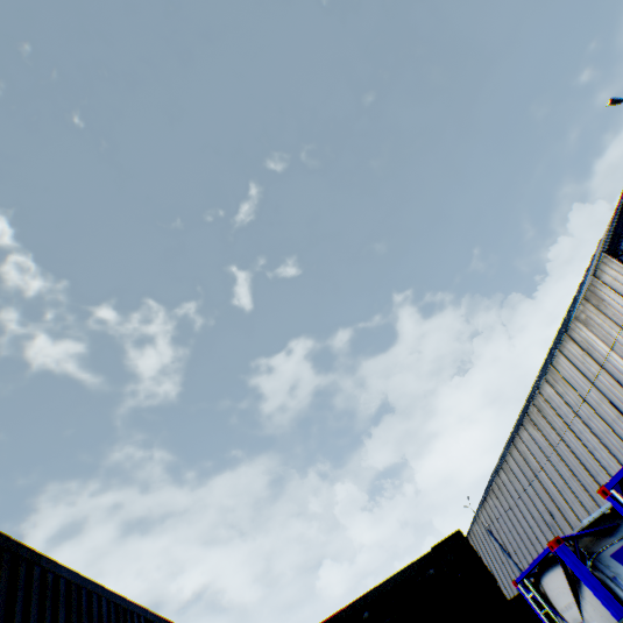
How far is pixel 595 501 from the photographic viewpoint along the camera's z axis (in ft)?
73.1

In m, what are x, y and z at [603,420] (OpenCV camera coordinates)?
(17.17, 6.51, 20.54)

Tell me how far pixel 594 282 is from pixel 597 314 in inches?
71.7

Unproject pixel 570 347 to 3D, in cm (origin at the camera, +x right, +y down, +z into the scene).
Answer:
(1613, 236, 2221)

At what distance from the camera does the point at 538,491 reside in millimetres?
28200

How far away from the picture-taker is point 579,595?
656 cm

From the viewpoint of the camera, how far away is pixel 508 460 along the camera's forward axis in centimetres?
3182

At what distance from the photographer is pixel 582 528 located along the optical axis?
7.40 metres

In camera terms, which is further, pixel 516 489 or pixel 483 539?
pixel 483 539

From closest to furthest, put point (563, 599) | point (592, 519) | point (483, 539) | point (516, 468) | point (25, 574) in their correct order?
point (25, 574), point (563, 599), point (592, 519), point (516, 468), point (483, 539)

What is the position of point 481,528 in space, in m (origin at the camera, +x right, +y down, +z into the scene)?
(19.68, 25.16, 40.35)

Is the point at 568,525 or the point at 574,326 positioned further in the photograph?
the point at 568,525

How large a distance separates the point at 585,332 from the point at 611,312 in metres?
2.29

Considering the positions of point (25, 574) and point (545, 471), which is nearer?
point (25, 574)

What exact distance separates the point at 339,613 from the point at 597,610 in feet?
24.2

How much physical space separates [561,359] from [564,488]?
1006cm

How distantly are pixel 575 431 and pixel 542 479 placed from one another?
7.00 m

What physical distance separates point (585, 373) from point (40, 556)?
25.9 metres

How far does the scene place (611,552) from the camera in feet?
21.5

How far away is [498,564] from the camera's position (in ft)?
124

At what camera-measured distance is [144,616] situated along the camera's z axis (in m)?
7.13

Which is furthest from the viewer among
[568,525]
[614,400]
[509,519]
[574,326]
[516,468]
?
[509,519]

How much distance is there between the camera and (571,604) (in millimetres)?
6779
